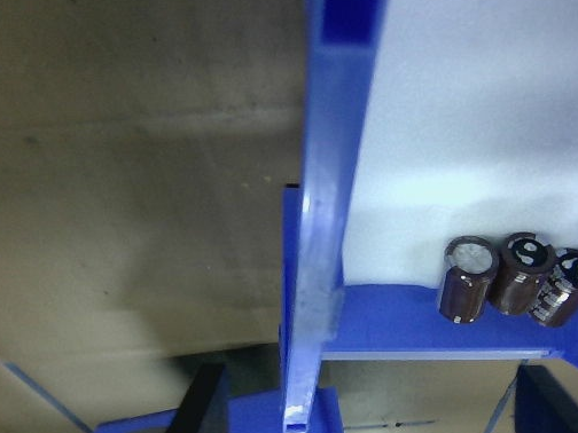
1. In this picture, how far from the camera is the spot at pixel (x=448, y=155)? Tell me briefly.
0.255 metres from the camera.
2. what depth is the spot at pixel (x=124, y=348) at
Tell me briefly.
Roughly 0.461 metres.
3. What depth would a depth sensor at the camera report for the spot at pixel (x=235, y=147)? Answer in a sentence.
The spot at pixel (x=235, y=147) sits about 0.289 metres away.
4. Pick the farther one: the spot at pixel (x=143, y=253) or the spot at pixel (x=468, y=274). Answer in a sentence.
The spot at pixel (x=143, y=253), it's more distant.
